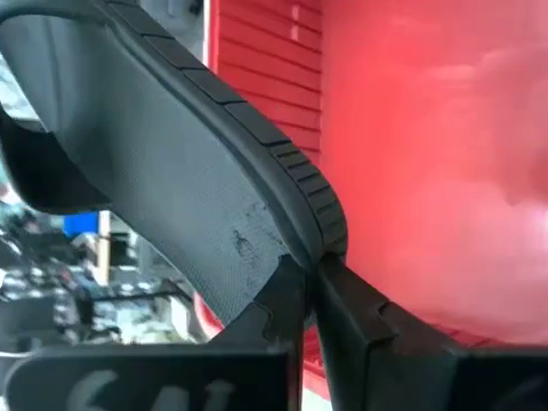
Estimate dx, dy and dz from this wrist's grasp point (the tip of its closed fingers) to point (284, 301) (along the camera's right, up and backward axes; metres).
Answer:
(-0.009, 0.001, 0.035)

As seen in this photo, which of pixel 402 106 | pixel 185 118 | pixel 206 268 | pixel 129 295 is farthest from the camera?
pixel 129 295

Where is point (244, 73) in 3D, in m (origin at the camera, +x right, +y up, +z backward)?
(-0.041, 0.183, -0.515)

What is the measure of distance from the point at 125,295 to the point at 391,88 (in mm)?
2731

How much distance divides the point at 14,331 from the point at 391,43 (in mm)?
3050

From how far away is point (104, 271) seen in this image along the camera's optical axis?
2.590m

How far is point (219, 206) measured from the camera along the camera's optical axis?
0.417 ft

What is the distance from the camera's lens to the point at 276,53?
21.71 inches

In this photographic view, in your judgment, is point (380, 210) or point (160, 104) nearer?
point (160, 104)

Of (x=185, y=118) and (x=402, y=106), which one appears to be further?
(x=402, y=106)

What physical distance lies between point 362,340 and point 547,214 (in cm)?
38.8

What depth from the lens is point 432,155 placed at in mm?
456

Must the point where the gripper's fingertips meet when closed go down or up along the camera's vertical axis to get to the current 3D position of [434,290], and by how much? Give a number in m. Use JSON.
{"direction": "down", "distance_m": 0.083}

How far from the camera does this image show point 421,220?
46.3cm

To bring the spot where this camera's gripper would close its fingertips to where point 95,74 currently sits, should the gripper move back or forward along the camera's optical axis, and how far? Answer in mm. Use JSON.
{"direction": "forward", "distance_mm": 41}

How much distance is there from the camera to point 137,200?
0.169m

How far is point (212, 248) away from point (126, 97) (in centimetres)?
6.7

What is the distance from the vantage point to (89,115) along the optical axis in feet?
0.547

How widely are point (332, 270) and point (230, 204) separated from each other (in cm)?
4.5

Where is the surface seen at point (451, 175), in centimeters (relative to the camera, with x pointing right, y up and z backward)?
(21.1, 3.6, -43.5)

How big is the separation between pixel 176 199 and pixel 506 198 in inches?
14.62

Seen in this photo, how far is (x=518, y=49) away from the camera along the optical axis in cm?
38.3

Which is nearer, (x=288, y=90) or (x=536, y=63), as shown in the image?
(x=536, y=63)

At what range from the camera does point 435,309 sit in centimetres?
44.0

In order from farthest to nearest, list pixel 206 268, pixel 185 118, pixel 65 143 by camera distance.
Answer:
1. pixel 65 143
2. pixel 206 268
3. pixel 185 118

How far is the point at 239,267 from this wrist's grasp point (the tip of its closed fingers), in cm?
3.1

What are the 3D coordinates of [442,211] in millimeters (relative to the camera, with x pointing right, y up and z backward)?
(203, -8, -442)
